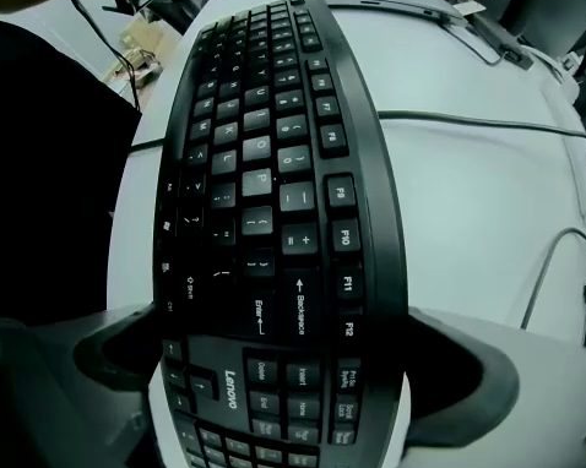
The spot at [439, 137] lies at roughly 114 mm from the camera.
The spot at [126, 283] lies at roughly 123 mm from the camera.
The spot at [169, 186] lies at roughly 104 mm from the camera.
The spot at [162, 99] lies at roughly 147 mm from the camera.
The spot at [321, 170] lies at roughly 99 mm from the camera.
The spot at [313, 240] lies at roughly 98 mm from the camera.
